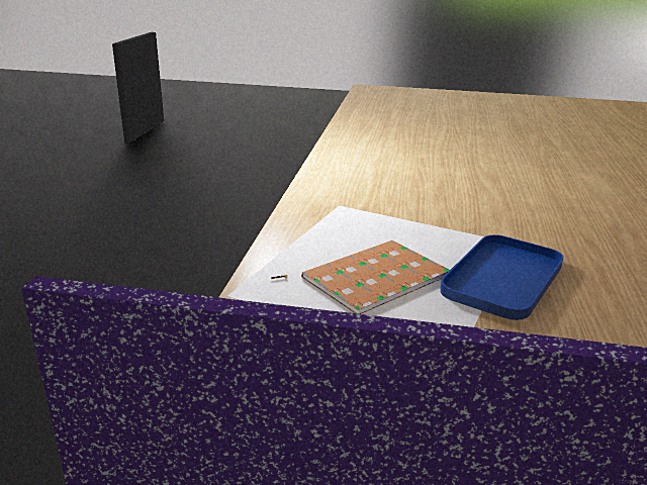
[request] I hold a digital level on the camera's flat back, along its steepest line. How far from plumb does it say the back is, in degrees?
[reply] 26
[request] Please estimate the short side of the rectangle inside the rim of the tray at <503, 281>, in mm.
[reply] 140
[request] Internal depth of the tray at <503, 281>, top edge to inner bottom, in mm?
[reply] 15
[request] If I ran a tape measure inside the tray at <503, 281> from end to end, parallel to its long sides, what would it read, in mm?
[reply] 239
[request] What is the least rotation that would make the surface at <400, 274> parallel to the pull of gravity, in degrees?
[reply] 90
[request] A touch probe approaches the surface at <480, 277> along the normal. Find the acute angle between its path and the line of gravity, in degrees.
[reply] 0
